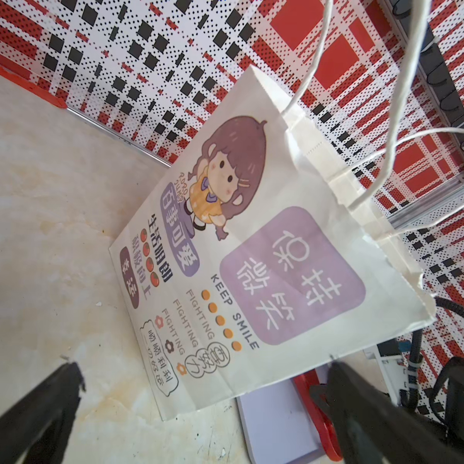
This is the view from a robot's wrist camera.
Compared to the white paper bag at (263, 285), is the cartoon girl down or up on screen?
Answer:
up
Is the white paper bag at (263, 285) skinnier than 30 centimetres? True or false?
Answer:
true
